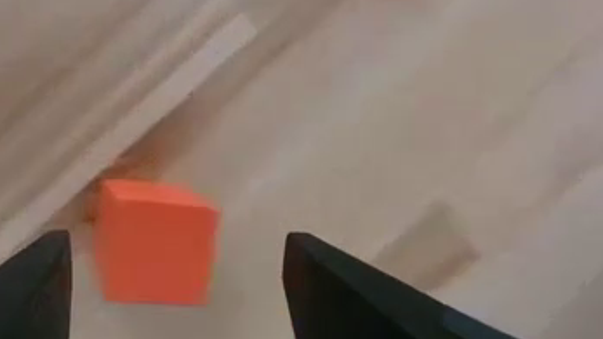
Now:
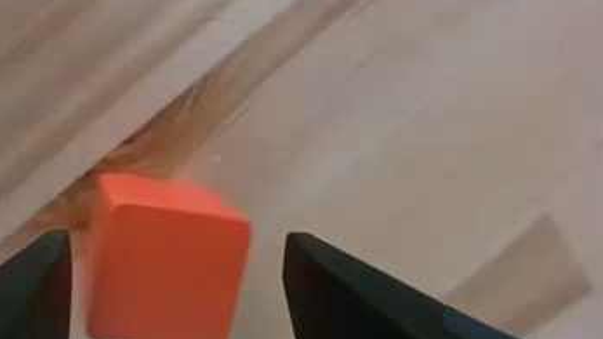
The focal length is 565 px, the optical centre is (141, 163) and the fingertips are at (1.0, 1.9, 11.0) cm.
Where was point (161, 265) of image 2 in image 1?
[158, 241]
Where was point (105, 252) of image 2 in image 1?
[111, 237]
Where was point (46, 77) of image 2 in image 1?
[62, 108]
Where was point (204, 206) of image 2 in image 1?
[184, 199]
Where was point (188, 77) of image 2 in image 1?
[167, 105]
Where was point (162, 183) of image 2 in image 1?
[151, 184]
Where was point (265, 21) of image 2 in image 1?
[222, 63]
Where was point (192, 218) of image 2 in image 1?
[179, 208]
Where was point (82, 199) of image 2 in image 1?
[91, 199]
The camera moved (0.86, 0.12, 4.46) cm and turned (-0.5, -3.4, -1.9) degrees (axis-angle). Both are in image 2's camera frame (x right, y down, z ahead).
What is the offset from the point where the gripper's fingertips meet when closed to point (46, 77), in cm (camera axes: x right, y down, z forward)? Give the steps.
Same point in image 1: (62, 108)
Lens distortion: small
Without the rotation = (62, 108) rotated by (0.5, 3.4, 1.9) degrees = (98, 101)
Shift in x = 98 - 46 = 52 px
Pixels from centre = 98 - 141 = -43 px
Depth = (focal length · move right - pixels from centre · move ahead) / shift = (565 · 0.86 - (-43) · 4.46) / 52 = (485.9 - (-191.78)) / 52 = 677.68 / 52 = 13.0 cm
Right of the camera = (x - centre x) · depth / focal length = (46 - 141) · 13.0 / 565 = -2.2 cm
Down from the camera = (y - centre y) · depth / focal length = (77 - 163) · 13.0 / 565 = -2.0 cm
Offset = (right, down, depth) - fingertips = (-2.2, -2.0, 13.0) - (1.0, 1.9, 11.0) = (-3.2, -3.9, 2.0) cm
Between the fingers? no
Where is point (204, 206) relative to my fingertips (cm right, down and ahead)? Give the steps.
Same point in image 1: (184, 199)
Lens distortion: small
Without the rotation = (184, 199) rotated by (0.5, 3.4, 1.9) degrees = (217, 196)
Shift in x = 217 - 204 = 13 px
Pixels from centre = 217 - 141 = 76 px
Depth = (focal length · move right - pixels from centre · move ahead) / shift = (565 · 0.86 - 76 · 4.46) / 13 = (485.9 - 338.96) / 13 = 146.94 / 13 = 11.3 cm
Right of the camera = (x - centre x) · depth / focal length = (204 - 141) · 11.3 / 565 = 1.3 cm
Down from the camera = (y - centre y) · depth / focal length = (206 - 163) · 11.3 / 565 = 0.9 cm
Offset = (right, down, depth) - fingertips = (1.3, 0.9, 11.3) - (1.0, 1.9, 11.0) = (0.3, -1.0, 0.3) cm
Between the fingers? maybe
